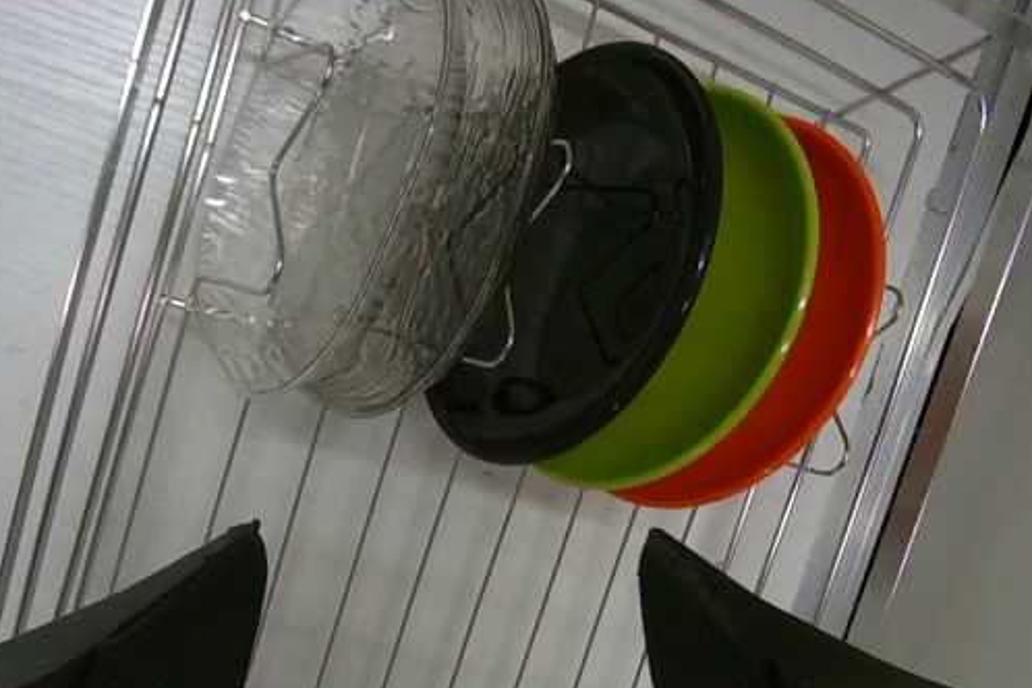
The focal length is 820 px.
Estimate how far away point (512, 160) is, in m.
0.225
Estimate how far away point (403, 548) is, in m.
0.373
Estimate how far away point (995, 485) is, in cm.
45.7
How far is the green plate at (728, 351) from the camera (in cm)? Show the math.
Physical size: about 12.6 cm
Edge pixels: (628, 488), (789, 129)
Apparent size = sqrt((789 - 628)^2 + (488 - 129)^2) = 393 px
Distance from the camera = focal length * physical size / apparent size = 820 * 12.6 / 393 = 26.3 cm
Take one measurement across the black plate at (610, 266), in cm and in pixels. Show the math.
Physical size: about 13.6 cm
Edge pixels: (515, 463), (675, 61)
Apparent size = sqrt((675 - 515)^2 + (463 - 61)^2) = 433 px
